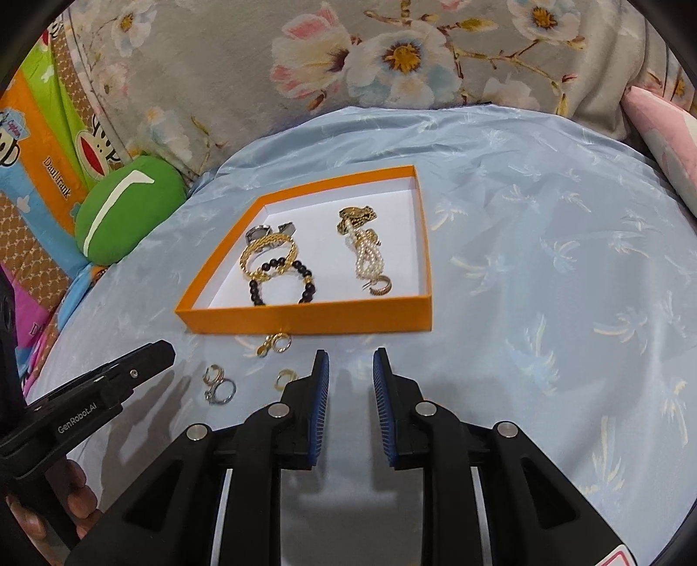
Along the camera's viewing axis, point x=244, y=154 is 51 cm out.
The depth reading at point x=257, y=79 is 40 cm.
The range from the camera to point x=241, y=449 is 6 cm.
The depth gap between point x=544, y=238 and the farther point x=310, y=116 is 29 cm.
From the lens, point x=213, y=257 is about 25 cm away.
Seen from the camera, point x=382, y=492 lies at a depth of 10 cm.
